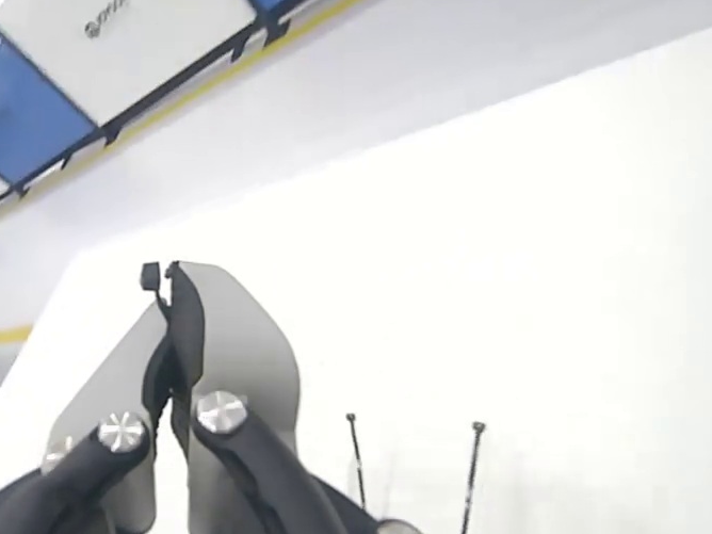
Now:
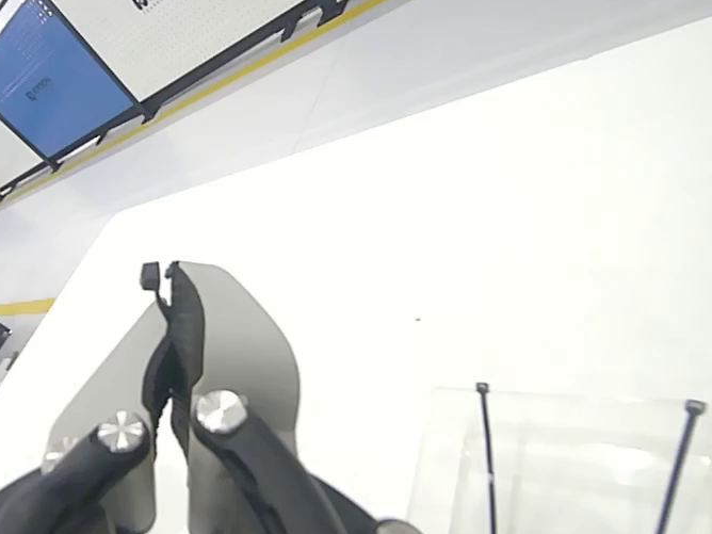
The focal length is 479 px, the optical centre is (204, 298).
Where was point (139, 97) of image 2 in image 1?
[99, 121]
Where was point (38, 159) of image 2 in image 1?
[5, 186]
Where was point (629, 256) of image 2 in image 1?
[472, 305]
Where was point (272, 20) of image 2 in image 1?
[222, 42]
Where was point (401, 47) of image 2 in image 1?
[343, 65]
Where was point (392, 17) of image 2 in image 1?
[334, 36]
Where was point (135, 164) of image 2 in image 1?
[101, 186]
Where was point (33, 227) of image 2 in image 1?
[3, 254]
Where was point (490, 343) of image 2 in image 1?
[377, 380]
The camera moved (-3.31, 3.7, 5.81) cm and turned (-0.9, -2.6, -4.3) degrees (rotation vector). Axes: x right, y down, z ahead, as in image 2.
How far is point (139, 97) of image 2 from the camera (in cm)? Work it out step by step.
Match in image 1: (99, 121)
Lens distortion: small
Without the rotation = (99, 121) rotated by (0.9, 2.6, 4.3) degrees = (135, 107)
Disparity in y = 107 − 97 = 10 px
Pixels from centre = 107 − 298 = -191 px
Depth = (focal length × move down − pixels from centre × move ahead) / disparity = (479 × 3.7 − (-191) × 5.81) / 10 = (1772.3 − (-1109.71)) / 10 = 2882.01 / 10 = 288.2 cm
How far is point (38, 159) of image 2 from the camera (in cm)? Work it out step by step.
Match in image 1: (5, 186)
Lens distortion: small
Without the rotation = (5, 186) rotated by (0.9, 2.6, 4.3) degrees = (38, 166)
Disparity in y = 166 − 159 = 7 px, too small to triangulate
Estimated depth ≈ 375.5 cm
